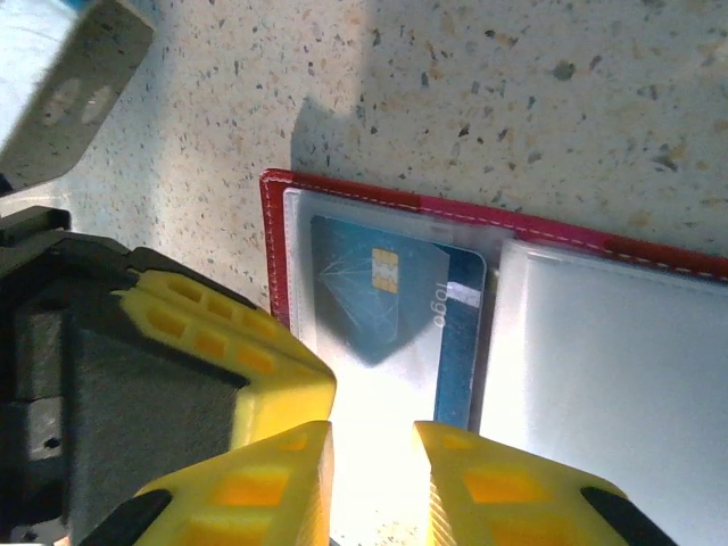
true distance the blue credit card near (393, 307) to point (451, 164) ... 4.2 centimeters
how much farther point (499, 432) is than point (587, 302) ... 2.3 centimeters
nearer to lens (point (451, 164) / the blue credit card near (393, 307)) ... point (451, 164)
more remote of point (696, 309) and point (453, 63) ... point (453, 63)
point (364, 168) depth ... 12.0 centimeters
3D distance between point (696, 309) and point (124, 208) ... 25.4 centimeters
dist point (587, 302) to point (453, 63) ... 5.7 centimeters
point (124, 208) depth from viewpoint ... 24.1 centimeters
